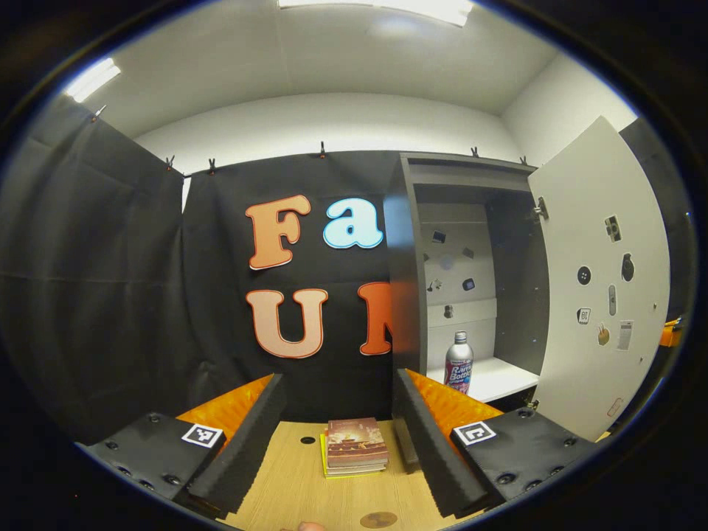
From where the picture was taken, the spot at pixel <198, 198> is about 88.7 centimeters away.
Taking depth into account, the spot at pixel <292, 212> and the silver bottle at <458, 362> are 83.8 centimeters apart.
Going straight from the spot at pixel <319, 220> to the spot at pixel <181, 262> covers 63.7 centimeters.
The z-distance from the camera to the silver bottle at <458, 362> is 42.8 centimeters.
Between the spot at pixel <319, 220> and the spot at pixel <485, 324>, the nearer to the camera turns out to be the spot at pixel <485, 324>.
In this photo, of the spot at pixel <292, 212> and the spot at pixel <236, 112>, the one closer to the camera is the spot at pixel <292, 212>.
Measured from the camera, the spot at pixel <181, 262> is 81.4 centimeters away.
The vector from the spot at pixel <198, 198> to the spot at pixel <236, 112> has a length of 130.7 centimeters.
